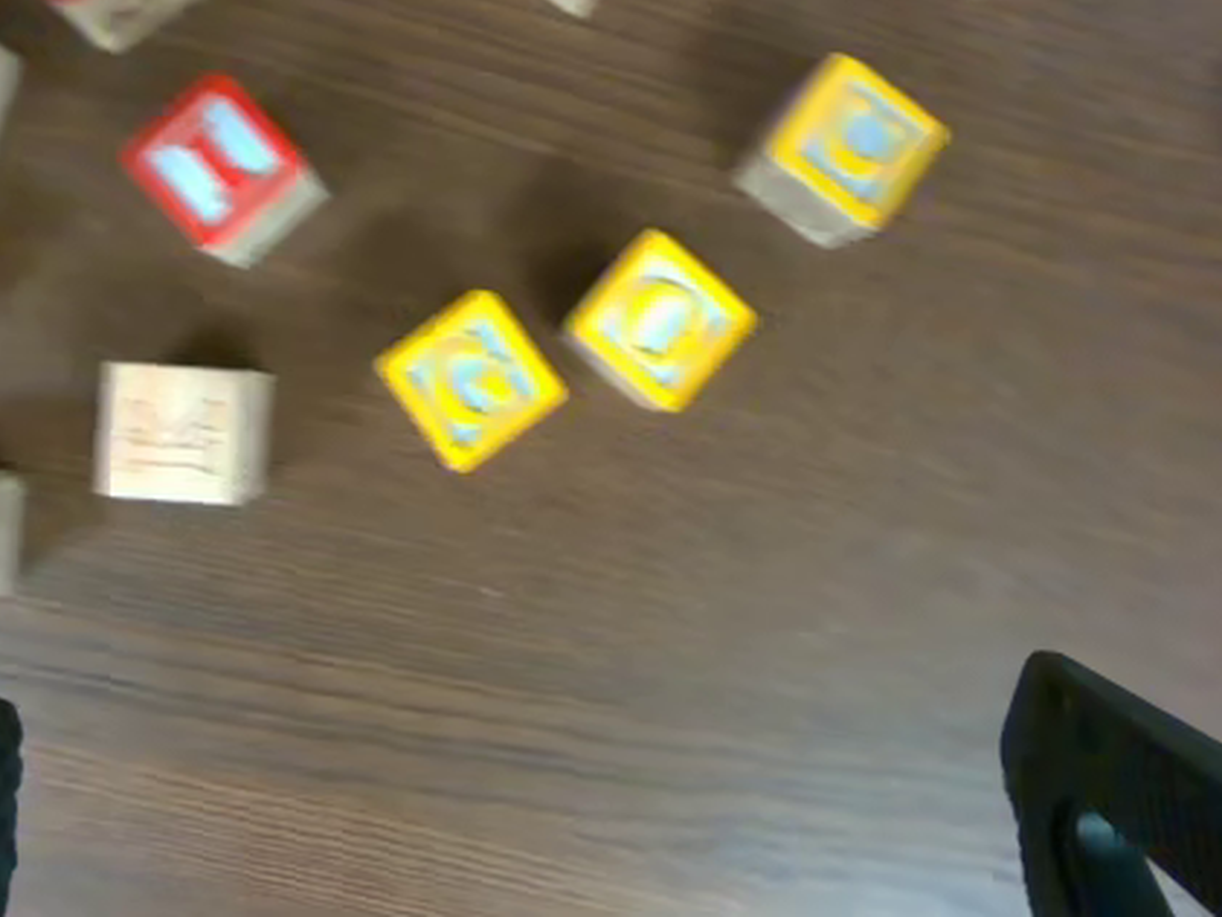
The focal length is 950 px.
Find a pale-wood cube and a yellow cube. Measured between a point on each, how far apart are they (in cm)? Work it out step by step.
Pale-wood cube: at (181, 442), depth ≈ 21.1 cm
Yellow cube: at (660, 323), depth ≈ 21.4 cm
Offset in the image plane ≈ 11.1 cm
Depth offset = 21.4 − 21.1 = 0.3 cm
Total distance = √(offset in the image plane² + depth offset²) = √(11.1² + 0.3²) = 11.1 cm
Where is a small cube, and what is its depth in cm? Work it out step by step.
Location: (851, 143)
Edge pixels: (784, 113), (902, 201)
Apparent size = √((902 − 784)² + (201 − 113)²) = 147 px
True size ≈ 3.4 cm
Depth = focal length × true size / apparent size = 950 × 3.4 / 147 = 22.0 cm
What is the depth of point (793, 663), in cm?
24.5
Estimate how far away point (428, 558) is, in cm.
24.3
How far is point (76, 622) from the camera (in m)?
0.241
